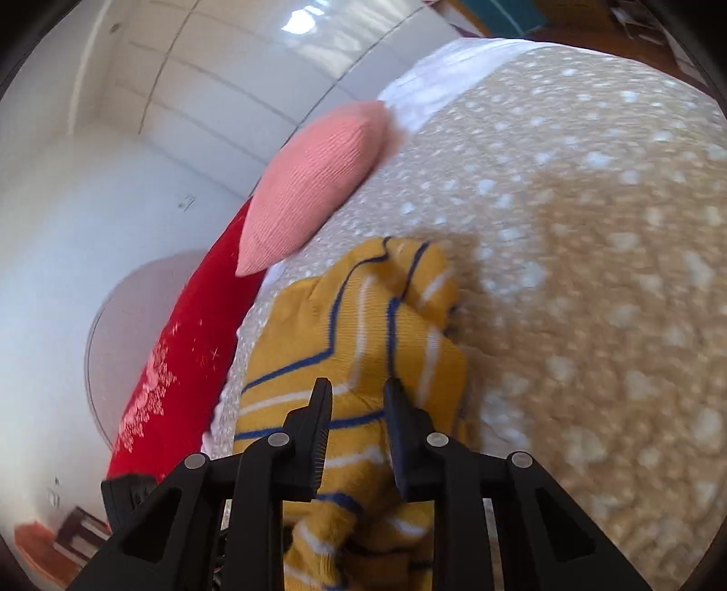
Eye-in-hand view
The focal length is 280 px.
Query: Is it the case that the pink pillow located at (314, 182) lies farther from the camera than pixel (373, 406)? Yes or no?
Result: yes
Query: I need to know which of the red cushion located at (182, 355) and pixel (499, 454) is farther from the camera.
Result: the red cushion located at (182, 355)
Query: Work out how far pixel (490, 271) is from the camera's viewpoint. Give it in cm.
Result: 15.4 centimetres
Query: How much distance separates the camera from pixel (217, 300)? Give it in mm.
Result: 679 millimetres
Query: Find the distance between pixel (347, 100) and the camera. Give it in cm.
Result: 145.2 centimetres
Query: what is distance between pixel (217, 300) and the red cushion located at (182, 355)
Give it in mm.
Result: 180 millimetres
